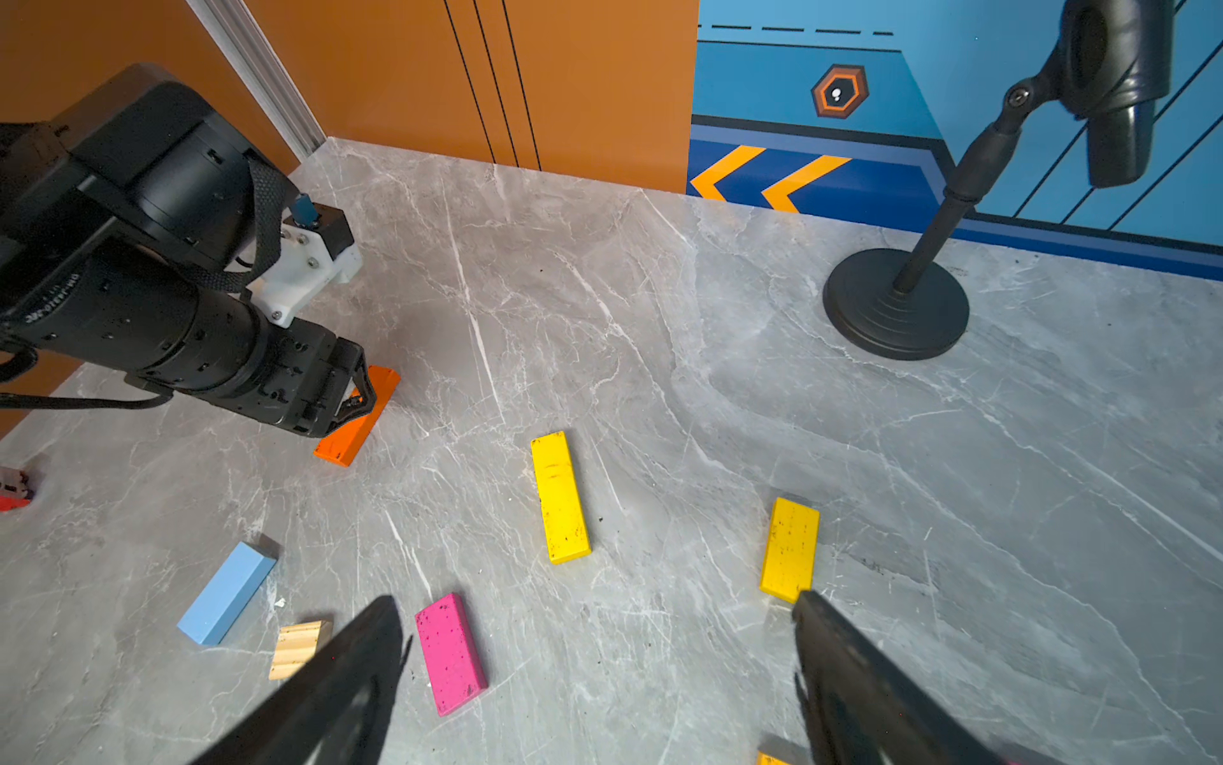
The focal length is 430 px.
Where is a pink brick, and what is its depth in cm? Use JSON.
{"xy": [451, 653], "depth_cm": 28.0}
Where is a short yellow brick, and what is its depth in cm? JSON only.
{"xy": [790, 549], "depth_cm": 29.1}
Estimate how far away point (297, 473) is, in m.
0.376
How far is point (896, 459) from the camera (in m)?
0.327
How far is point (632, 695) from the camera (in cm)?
27.1
